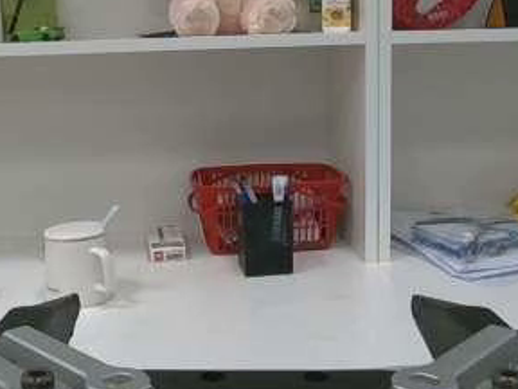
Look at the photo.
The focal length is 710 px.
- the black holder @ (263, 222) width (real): 3.0 inches
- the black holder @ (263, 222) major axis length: 4.3 inches
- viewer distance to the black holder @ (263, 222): 39.6 inches
